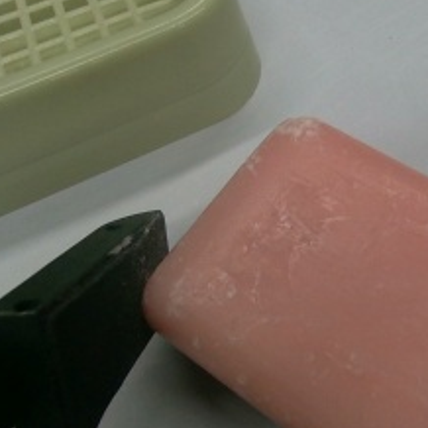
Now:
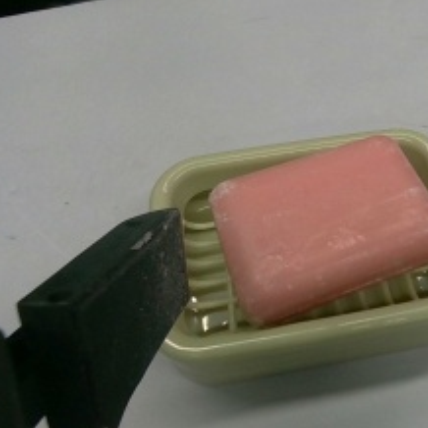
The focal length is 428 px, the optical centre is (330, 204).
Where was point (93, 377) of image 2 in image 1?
on the gripper
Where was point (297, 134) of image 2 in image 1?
out of view
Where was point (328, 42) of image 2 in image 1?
out of view
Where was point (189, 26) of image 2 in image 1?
out of view
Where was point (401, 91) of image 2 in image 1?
out of view
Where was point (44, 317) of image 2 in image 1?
on the gripper
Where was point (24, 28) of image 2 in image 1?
out of view
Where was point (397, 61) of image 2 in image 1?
out of view
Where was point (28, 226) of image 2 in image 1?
out of view
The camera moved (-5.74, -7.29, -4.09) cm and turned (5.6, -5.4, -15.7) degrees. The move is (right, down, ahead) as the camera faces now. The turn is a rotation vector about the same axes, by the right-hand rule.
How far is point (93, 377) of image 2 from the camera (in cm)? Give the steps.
Match in image 1: it moves with the camera, so can't triangulate
Estimated depth ≈ 6.2 cm
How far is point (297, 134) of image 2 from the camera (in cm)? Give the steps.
Match in image 1: out of view, so can't triangulate
Estimated depth ≈ 22.5 cm
